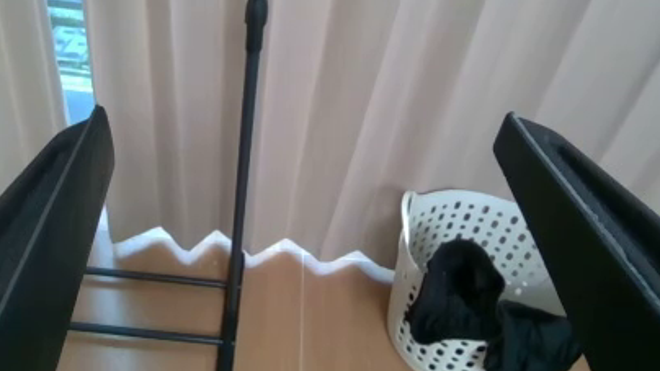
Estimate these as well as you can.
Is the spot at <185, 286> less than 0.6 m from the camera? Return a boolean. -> false
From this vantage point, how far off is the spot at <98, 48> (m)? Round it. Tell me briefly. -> Somewhere near 1.0 m.
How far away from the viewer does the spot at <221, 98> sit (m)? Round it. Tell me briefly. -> 1.2 m, roughly.
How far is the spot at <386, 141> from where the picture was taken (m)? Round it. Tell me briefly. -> It's 1.2 m away.
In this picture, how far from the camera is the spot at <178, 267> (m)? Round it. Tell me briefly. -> Around 1.4 m.
